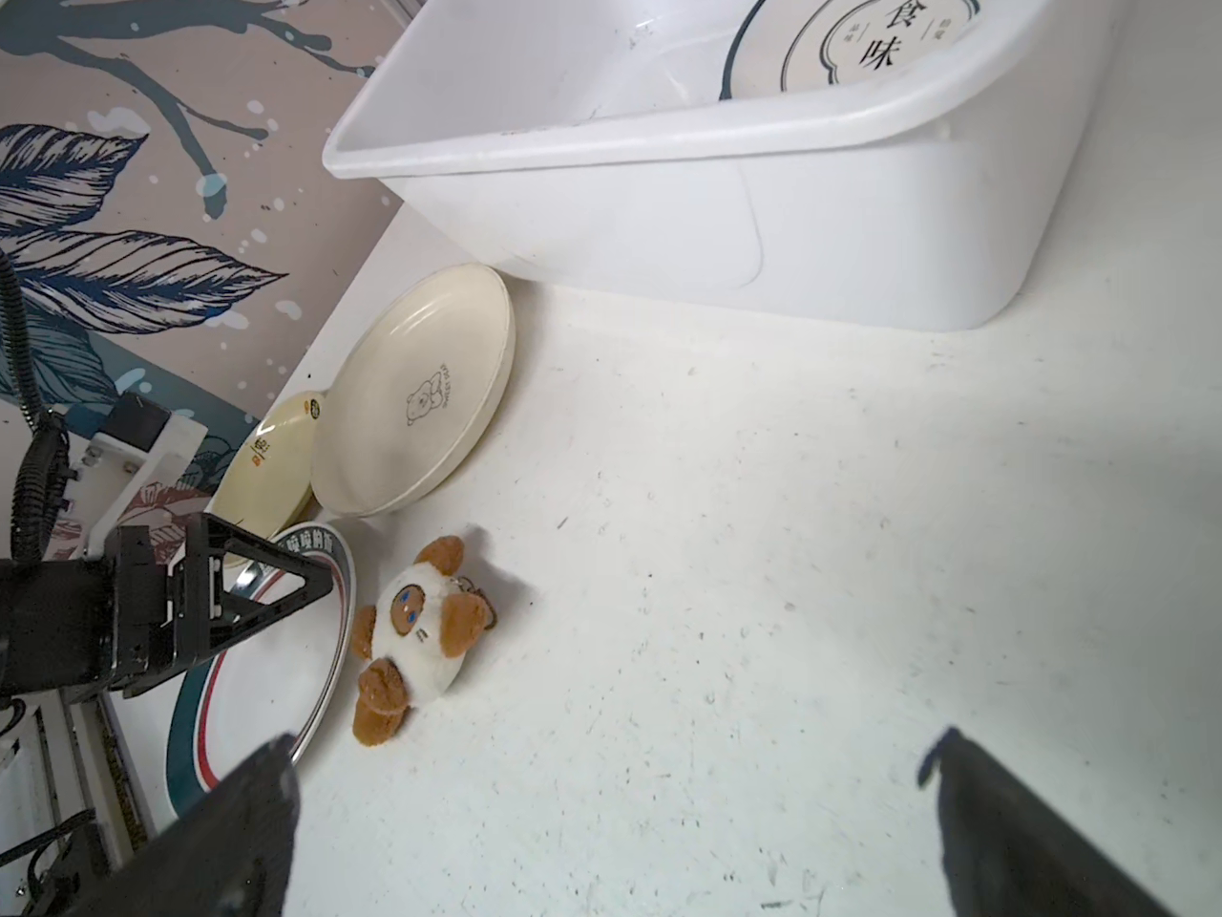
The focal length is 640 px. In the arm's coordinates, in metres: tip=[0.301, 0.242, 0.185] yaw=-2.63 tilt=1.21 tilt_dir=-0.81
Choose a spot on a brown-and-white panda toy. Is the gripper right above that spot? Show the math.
Brown-and-white panda toy: at (433, 611)
Going straight down, the gripper lands at: (896, 862)
Gap right in the image ≈ -0.194 m
Gap up in the image ≈ 0.108 m
Image right, in the arm's axes = (cos(yaw), sin(yaw)) = (cos(-2.63), sin(-2.63)) = (-0.872, -0.490)
Image up, in the arm's axes = (-sin(yaw), cos(yaw)) = (0.490, -0.872)
Move = gap right * image right + gap up * image up = -0.194 * (-0.872, -0.490) + 0.108 * (0.490, -0.872) = (0.222, 0.001) m
Goal = tip + move = (0.301, 0.242) + (0.222, 0.001) = (0.523, 0.243) m
Length of the move = sqrt(0.222^2 + 0.001^2) = 0.222 m
Lined up (within 0.02 m)? 0.222 >= 0.02, so no
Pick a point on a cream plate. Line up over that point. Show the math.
Cream plate: at (408, 404)
Going straight down, the gripper lands at: (896, 862)
Gap right in the image ≈ -0.289 m
Gap up in the image ≈ 0.291 m
Image right, in the arm's axes = (cos(yaw), sin(yaw)) = (cos(-2.63), sin(-2.63)) = (-0.872, -0.490)
Image up, in the arm's axes = (-sin(yaw), cos(yaw)) = (0.490, -0.872)
Move = gap right * image right + gap up * image up = -0.289 * (-0.872, -0.490) + 0.291 * (0.490, -0.872) = (0.395, -0.112) m
Goal = tip + move = (0.301, 0.242) + (0.395, -0.112) = (0.696, 0.130) m
Length of the move = sqrt(0.395^2 + (-0.112)^2) = 0.411 m
Lined up already (within 0.02 m)? 0.411 >= 0.02, so no
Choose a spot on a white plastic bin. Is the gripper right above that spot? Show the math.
White plastic bin: at (567, 149)
Going straight down, the gripper lands at: (896, 862)
Gap right in the image ≈ -0.033 m
Gap up in the image ≈ 0.208 m
Image right, in the arm's axes = (cos(yaw), sin(yaw)) = (cos(-2.63), sin(-2.63)) = (-0.872, -0.490)
Image up, in the arm's axes = (-sin(yaw), cos(yaw)) = (0.490, -0.872)
Move = gap right * image right + gap up * image up = -0.033 * (-0.872, -0.490) + 0.208 * (0.490, -0.872) = (0.131, -0.165) m
Goal = tip + move = (0.301, 0.242) + (0.131, -0.165) = (0.432, 0.077) m
Length of the move = sqrt(0.131^2 + (-0.165)^2) = 0.211 m
Lined up (within 0.02 m)? 0.211 >= 0.02, so no
